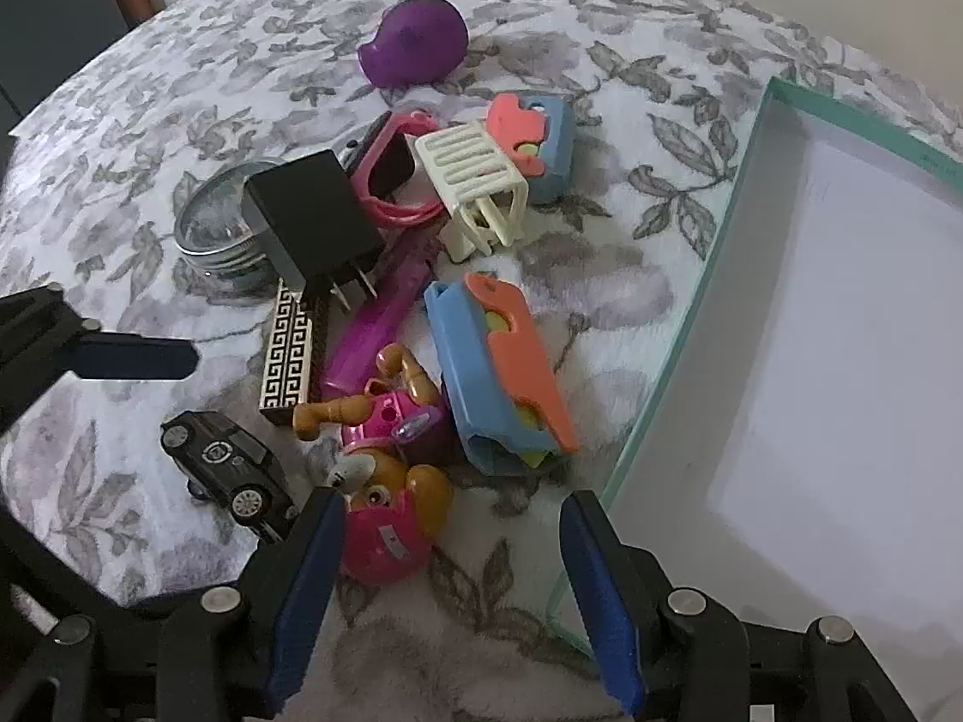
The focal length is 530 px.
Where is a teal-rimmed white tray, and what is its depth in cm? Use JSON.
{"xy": [881, 400], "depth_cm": 15.4}
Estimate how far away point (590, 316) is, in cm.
20.1
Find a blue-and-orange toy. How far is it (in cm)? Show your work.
Position in the image: (499, 375)
Edges: (460, 281), (530, 468)
Apparent size = sqrt((530 - 460)^2 + (468 - 281)^2) = 200 px
Real size: about 6.7 cm
Depth = focal length * real size / apparent size = 530 * 6.7 / 200 = 17.8 cm
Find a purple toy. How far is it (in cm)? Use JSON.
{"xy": [418, 40], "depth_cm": 27.7}
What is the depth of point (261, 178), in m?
0.19
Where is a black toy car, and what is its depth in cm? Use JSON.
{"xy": [226, 465], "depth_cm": 16.2}
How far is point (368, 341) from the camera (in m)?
0.20
